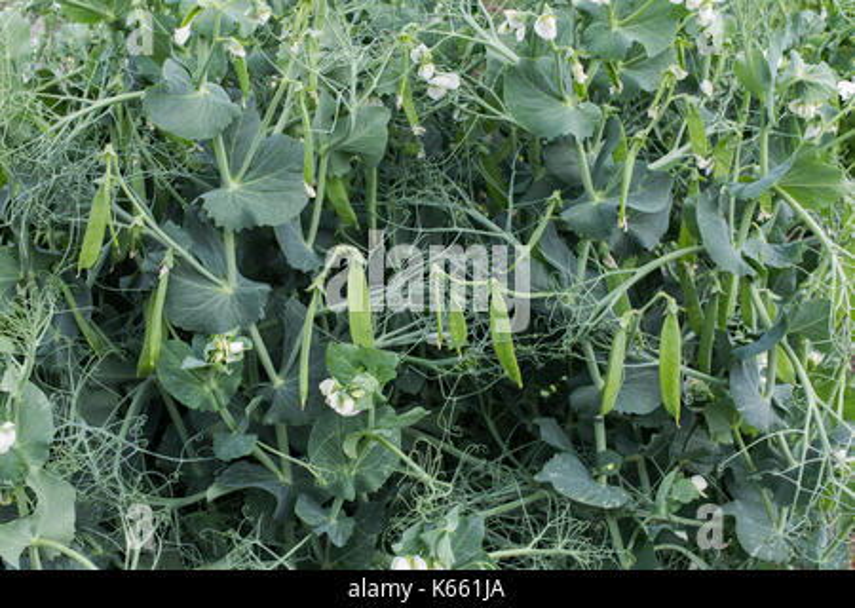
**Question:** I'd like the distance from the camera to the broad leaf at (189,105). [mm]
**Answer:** 845 mm

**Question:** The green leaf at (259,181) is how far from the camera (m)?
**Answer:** 0.876 m

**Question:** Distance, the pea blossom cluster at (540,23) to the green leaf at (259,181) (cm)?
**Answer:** 18.7 cm

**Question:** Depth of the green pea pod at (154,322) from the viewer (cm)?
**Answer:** 85.5 cm

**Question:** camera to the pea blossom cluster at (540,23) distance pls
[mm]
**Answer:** 858 mm

